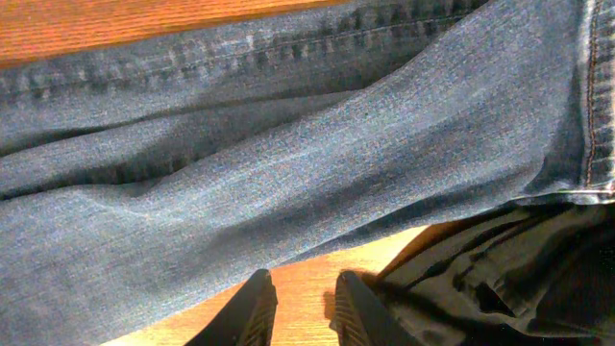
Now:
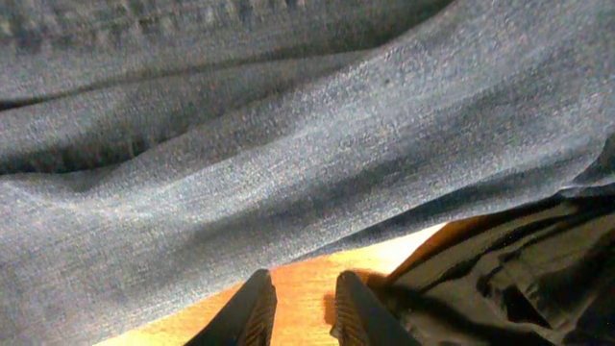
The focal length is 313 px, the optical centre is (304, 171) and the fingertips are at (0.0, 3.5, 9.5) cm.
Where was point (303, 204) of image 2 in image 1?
[306, 210]
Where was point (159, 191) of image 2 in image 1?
[193, 198]
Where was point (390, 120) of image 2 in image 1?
[373, 143]
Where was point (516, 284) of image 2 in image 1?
[485, 280]
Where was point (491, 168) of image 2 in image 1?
[452, 179]
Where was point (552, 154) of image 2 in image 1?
[503, 169]
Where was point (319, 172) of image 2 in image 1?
[319, 184]
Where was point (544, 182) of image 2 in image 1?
[498, 191]
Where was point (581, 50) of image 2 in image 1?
[513, 91]
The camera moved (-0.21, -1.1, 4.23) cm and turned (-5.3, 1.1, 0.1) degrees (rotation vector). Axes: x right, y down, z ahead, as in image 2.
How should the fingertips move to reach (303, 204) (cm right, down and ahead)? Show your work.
Same point in image 1: (306, 210)
Lens distortion: small
Without the rotation = (306, 210) rotated by (5.3, -1.1, -0.1) degrees = (300, 181)
Disparity in y = 181 − 204 = -23 px
Pixels from centre = 181 − 171 = 10 px
Depth = (focal length × move down − pixels from centre × move ahead) / disparity = (313 × (-1.1) − 10 × 4.23) / (-23) = (-344.3 − 42.3) / (-23) = -386.6 / (-23) = 16.8 cm
Right of the camera = (x − centre x) × depth / focal length = (303 − 304) × 16.8 / 313 = -0.1 cm
Down from the camera = (y − centre y) × depth / focal length = (204 − 171) × 16.8 / 313 = 1.8 cm
Offset = (right, down, depth) − fingertips = (-0.1, 1.8, 16.8) − (0.0, 3.5, 9.5) = (-0.1, -1.7, 7.3) cm
Between the fingers? no
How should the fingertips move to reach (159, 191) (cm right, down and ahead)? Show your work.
Same point in image 1: (193, 198)
Lens distortion: small
Without the rotation = (193, 198) rotated by (5.3, -1.1, -0.1) degrees = (187, 169)
Disparity in x = 187 − 159 = 28 px
Pixels from centre = 187 − 304 = -117 px
Depth = (focal length × move right − pixels from centre × move ahead) / disparity = (313 × (-0.21) − (-117) × 4.23) / 28 = (-65.73 − (-494.91)) / 28 = 429.18 / 28 = 15.3 cm
Right of the camera = (x − centre x) × depth / focal length = (159 − 304) × 15.3 / 313 = -7.1 cm
Down from the camera = (y − centre y) × depth / focal length = (191 − 171) × 15.3 / 313 = 1.0 cm
Offset = (right, down, depth) − fingertips = (-7.1, 1.0, 15.3) − (0.0, 3.5, 9.5) = (-7.1, -2.5, 5.8) cm
Between the fingers? no
